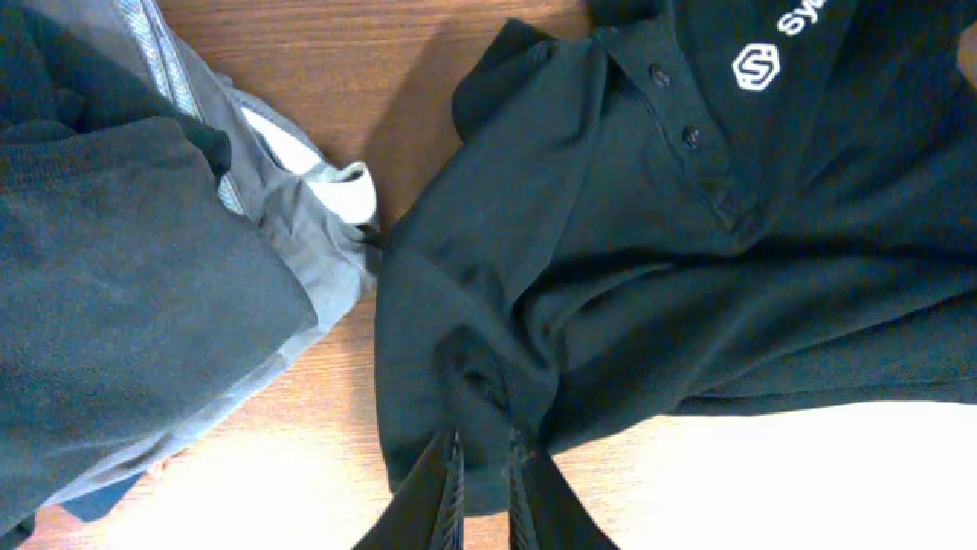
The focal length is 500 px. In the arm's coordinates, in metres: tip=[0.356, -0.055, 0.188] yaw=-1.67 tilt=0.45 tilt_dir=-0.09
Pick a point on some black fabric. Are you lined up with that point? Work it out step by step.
Black fabric: at (683, 249)
Spot straight below the gripper: (489, 336)
Gap right in the picture ≈ 0.108 m
Gap up in the picture ≈ 0.048 m
Picture right, in the arm's axes = (cos(yaw), sin(yaw)) = (cos(-1.67), sin(-1.67)) = (-0.099, -0.995)
Picture up, in the arm's axes = (-sin(yaw), cos(yaw)) = (0.995, -0.099)
Move = gap right × picture right + gap up × picture up = 0.108 × (-0.099, -0.995) + 0.048 × (0.995, -0.099) = (0.037, -0.112) m
Target = tip + move = (0.356, -0.055) + (0.037, -0.112) = (0.393, -0.167) m
Length of the move = √(0.037² + (-0.112)²) = 0.118 m
Lined up (within 0.02 m)? 0.118 ≥ 0.02, so no
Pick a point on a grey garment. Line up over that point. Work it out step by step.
Grey garment: at (324, 249)
Spot straight below the gripper: (489, 336)
Gap right in the picture ≈ -0.087 m
Gap up in the picture ≈ 0.045 m
Picture right, in the arm's axes = (cos(yaw), sin(yaw)) = (cos(-1.67), sin(-1.67)) = (-0.099, -0.995)
Picture up, in the arm's axes = (-sin(yaw), cos(yaw)) = (0.995, -0.099)
Move = gap right × picture right + gap up × picture up = -0.087 × (-0.099, -0.995) + 0.045 × (0.995, -0.099) = (0.053, 0.082) m
Target = tip + move = (0.356, -0.055) + (0.053, 0.082) = (0.409, 0.027) m
Length of the move = √(0.053² + 0.082²) = 0.098 m
Lined up to begin with (within 0.02 m)? 0.098 ≥ 0.02, so no
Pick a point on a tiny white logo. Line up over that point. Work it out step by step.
Tiny white logo: at (757, 60)
Spot straight below the gripper: (489, 336)
Gap right in the picture ≈ 0.139 m
Gap up in the picture ≈ 0.147 m
Picture right, in the arm's axes = (cos(yaw), sin(yaw)) = (cos(-1.67), sin(-1.67)) = (-0.099, -0.995)
Picture up, in the arm's axes = (-sin(yaw), cos(yaw)) = (0.995, -0.099)
Move = gap right × picture right + gap up × picture up = 0.139 × (-0.099, -0.995) + 0.147 × (0.995, -0.099) = (0.133, -0.153) m
Target = tip + move = (0.356, -0.055) + (0.133, -0.153) = (0.489, -0.208) m
Length of the move = √(0.133² + (-0.153)²) = 0.203 m
Lined up to begin with (within 0.02 m)? 0.203 ≥ 0.02, so no
